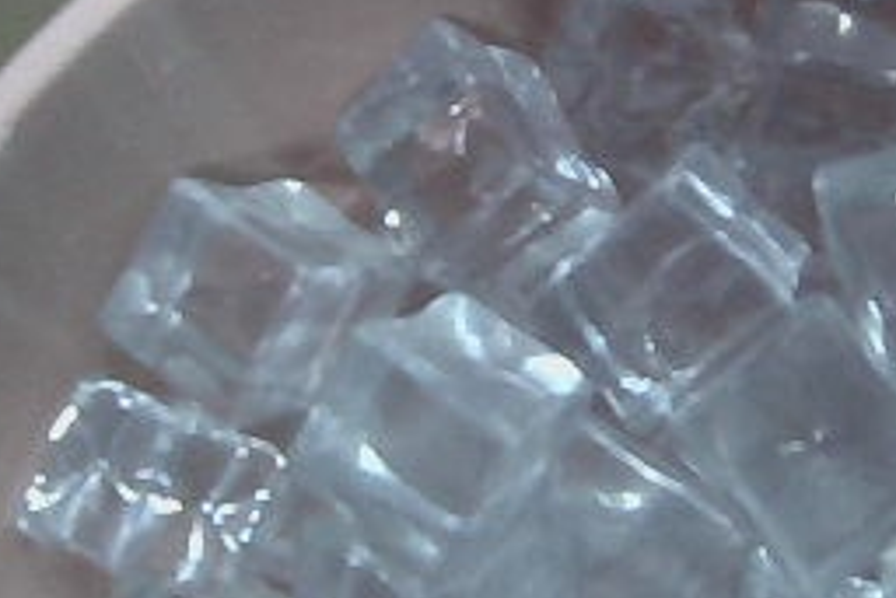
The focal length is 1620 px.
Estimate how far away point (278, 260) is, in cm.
17.7
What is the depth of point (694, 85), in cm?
18.6
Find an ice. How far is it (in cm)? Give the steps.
Pixel: (145, 487)
Endpoints: (44, 448), (258, 535)
Size in the image = sqrt((258 - 44)**2 + (535 - 448)**2) = 231 px
Actual size ~ 2.5 cm
Depth = focal length * actual size / size in the image = 1620 * 2.5 / 231 = 17.5 cm
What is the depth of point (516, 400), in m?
0.179
